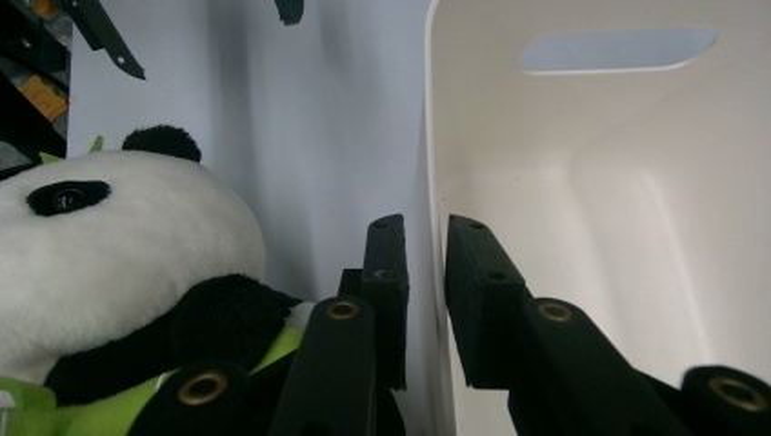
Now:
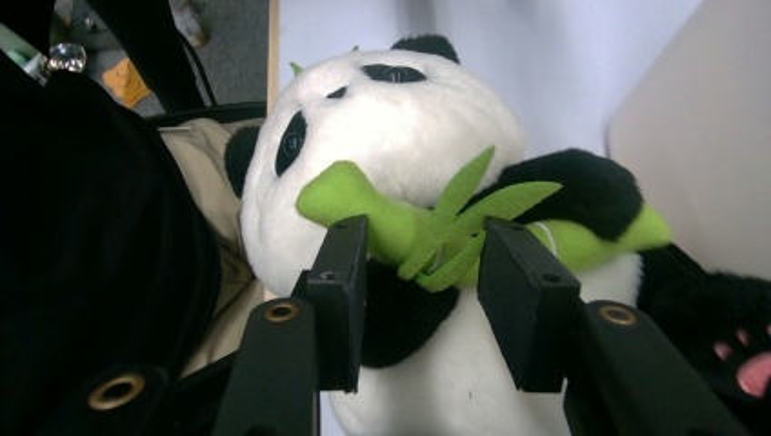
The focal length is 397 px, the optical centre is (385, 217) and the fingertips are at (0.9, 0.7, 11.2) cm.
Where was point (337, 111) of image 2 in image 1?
out of view
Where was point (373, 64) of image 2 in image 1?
[54, 183]
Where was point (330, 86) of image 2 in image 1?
out of view
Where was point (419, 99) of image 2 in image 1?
[55, 240]
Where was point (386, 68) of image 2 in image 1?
[61, 189]
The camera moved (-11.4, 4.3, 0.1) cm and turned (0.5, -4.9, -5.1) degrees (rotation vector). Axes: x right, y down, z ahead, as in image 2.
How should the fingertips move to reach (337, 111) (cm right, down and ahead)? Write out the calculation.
In image 1: out of view, so can't triangulate
Depth by eye ≈ 13.9 cm
Right of the camera = (x − centre x) × depth / focal length = (337 − 385) × 13.9 / 397 = -1.7 cm
Down from the camera = (y − centre y) × depth / focal length = (111 − 217) × 13.9 / 397 = -3.7 cm
From the fingertips = (right, down, depth) − fingertips = (-1.7, -3.7, 13.9) − (0.9, 0.7, 11.2) = (-2.6, -4.4, 2.7) cm
Between the fingers? no
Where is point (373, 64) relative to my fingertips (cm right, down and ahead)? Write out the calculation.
In image 1: (54, 183)
Lens distortion: small
Without the rotation = (54, 183) rotated by (-0.5, 4.9, 5.1) degrees = (112, 163)
Disparity in x = 112 − 373 = -261 px
Pixels from centre = 112 − 385 = -273 px
Depth = (focal length × move right − pixels from centre × move ahead) / disparity = (397 × (-11.4) − (-273) × 0.1) / (-261) = (-4525.8 − (-27.3)) / (-261) = -4498.5 / (-261) = 17.2 cm
Right of the camera = (x − centre x) × depth / focal length = (373 − 385) × 17.2 / 397 = -0.5 cm
Down from the camera = (y − centre y) × depth / focal length = (64 − 217) × 17.2 / 397 = -6.6 cm
From the fingertips = (right, down, depth) − fingertips = (-0.5, -6.6, 17.2) − (0.9, 0.7, 11.2) = (-1.4, -7.3, 6.0) cm
Between the fingers? no
